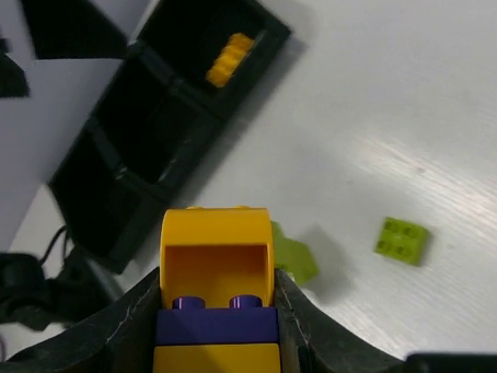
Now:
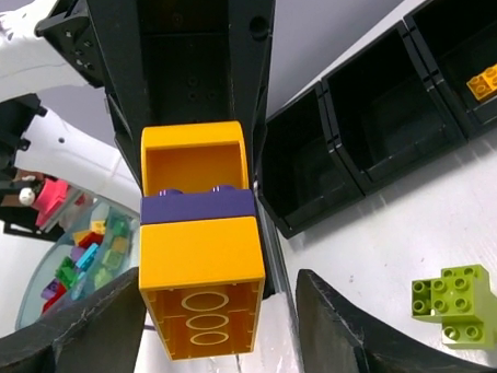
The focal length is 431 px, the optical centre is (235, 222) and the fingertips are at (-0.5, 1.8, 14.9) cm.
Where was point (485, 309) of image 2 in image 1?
[285, 254]
